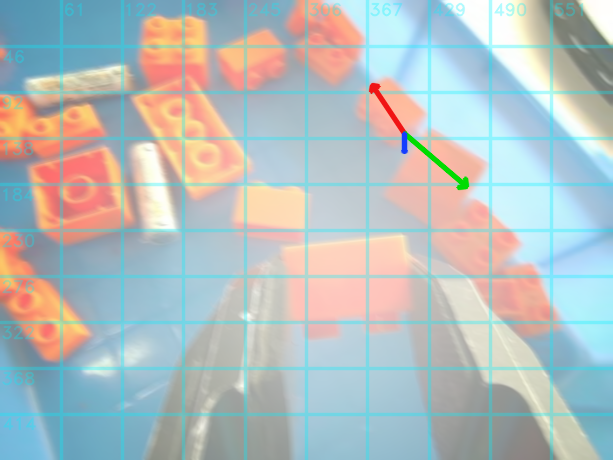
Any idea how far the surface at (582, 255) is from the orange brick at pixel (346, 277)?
The straight-line distance between the surface at (582, 255) and the orange brick at pixel (346, 277) is 0.117 m.
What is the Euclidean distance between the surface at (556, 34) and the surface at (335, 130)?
distance from the surface at (556, 34) to the surface at (335, 130) is roughly 0.173 m
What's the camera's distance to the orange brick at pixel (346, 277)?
Relative to the camera, the orange brick at pixel (346, 277) sits at a depth of 0.091 m.
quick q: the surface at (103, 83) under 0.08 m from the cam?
No.
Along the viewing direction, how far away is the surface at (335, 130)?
The surface at (335, 130) sits 0.195 m from the camera.
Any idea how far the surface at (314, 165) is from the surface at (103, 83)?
From the surface at (314, 165) to the surface at (103, 83) it is 0.110 m.
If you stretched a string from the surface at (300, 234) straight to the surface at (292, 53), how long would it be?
In the real scene, the surface at (300, 234) and the surface at (292, 53) are separated by 0.112 m, point to point.
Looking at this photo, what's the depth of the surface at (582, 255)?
The z-distance from the camera to the surface at (582, 255) is 0.150 m.
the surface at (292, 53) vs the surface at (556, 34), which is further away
When the surface at (292, 53) and the surface at (556, 34) are compared by camera distance, the farther is the surface at (556, 34).
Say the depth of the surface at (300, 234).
The surface at (300, 234) lies at roughly 0.163 m from the camera.
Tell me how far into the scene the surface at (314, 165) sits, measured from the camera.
Relative to the camera, the surface at (314, 165) sits at a depth of 0.187 m.
